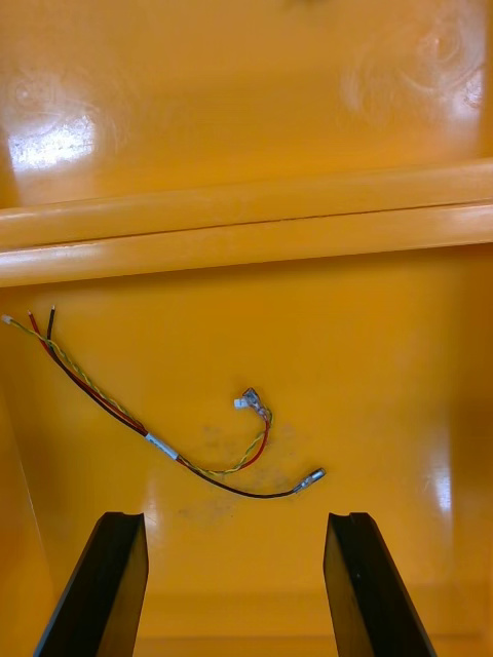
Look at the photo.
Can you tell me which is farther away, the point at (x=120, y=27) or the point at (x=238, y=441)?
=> the point at (x=238, y=441)
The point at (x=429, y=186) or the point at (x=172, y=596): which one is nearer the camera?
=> the point at (x=429, y=186)
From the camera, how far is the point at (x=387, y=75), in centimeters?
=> 19.5 cm
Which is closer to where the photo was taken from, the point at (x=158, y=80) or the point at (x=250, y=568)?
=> the point at (x=158, y=80)
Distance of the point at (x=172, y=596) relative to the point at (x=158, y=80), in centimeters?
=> 32.4 cm
